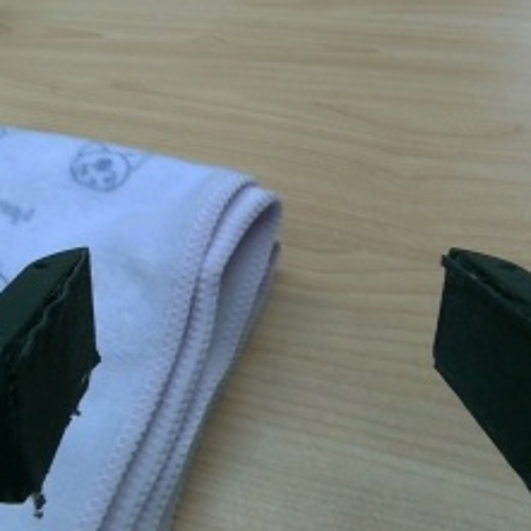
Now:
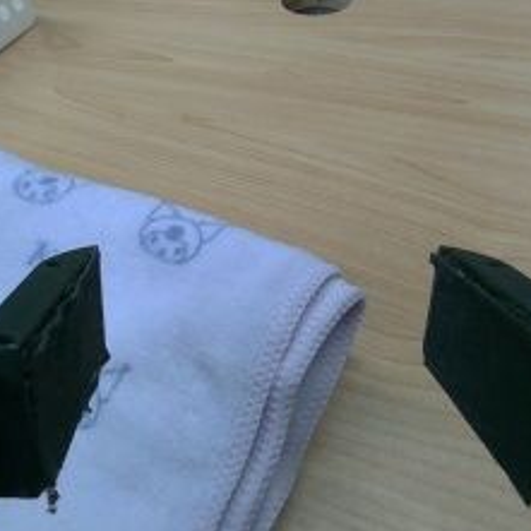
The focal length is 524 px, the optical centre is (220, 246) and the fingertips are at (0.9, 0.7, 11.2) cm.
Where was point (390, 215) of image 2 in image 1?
[312, 151]
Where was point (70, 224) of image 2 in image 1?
[4, 166]
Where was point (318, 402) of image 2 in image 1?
[245, 300]
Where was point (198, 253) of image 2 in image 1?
[126, 180]
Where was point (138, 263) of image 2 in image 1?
[71, 193]
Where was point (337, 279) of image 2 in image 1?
[253, 186]
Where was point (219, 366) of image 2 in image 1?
[148, 266]
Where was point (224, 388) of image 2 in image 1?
[154, 285]
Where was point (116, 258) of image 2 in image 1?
[49, 191]
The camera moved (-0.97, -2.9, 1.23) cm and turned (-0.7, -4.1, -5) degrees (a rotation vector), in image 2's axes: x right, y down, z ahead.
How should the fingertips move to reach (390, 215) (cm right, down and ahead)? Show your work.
In image 1: (312, 151)
Lens distortion: small
Corrected for the turn = (312, 151) rotated by (0.7, 4.1, 5) degrees = (360, 153)
Shift in y = 153 - 215 = -62 px
Pixels from centre = 153 - 246 = -93 px
Depth = (focal length * move down - pixels from centre * move ahead) / shift = (524 * (-2.9) - (-93) * 1.23) / (-62) = (-1519.6 - (-114.39)) / (-62) = -1405.21 / (-62) = 22.7 cm
Right of the camera = (x - centre x) * depth / focal length = (390 - 220) * 22.7 / 524 = 7.4 cm
Down from the camera = (y - centre y) * depth / focal length = (215 - 246) * 22.7 / 524 = -1.3 cm
Offset = (right, down, depth) - fingertips = (7.4, -1.3, 22.7) - (0.9, 0.7, 11.2) = (6.5, -2.0, 11.5) cm
Would the fingertips close on that exact spot? no
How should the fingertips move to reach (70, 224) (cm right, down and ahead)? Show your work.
In image 1: (4, 166)
Lens distortion: small
Corrected for the turn = (4, 166) rotated by (0.7, 4.1, 5) degrees = (54, 145)
Shift in y = 145 - 224 = -79 px
Pixels from centre = 145 - 246 = -101 px
Depth = (focal length * move down - pixels from centre * move ahead) / shift = (524 * (-2.9) - (-101) * 1.23) / (-79) = (-1519.6 - (-124.23)) / (-79) = -1395.37 / (-79) = 17.7 cm
Right of the camera = (x - centre x) * depth / focal length = (70 - 220) * 17.7 / 524 = -5.1 cm
Down from the camera = (y - centre y) * depth / focal length = (224 - 246) * 17.7 / 524 = -0.7 cm
Offset = (right, down, depth) - fingertips = (-5.1, -0.7, 17.7) - (0.9, 0.7, 11.2) = (-6.0, -1.4, 6.5) cm
Would the fingertips close on that exact spot? no
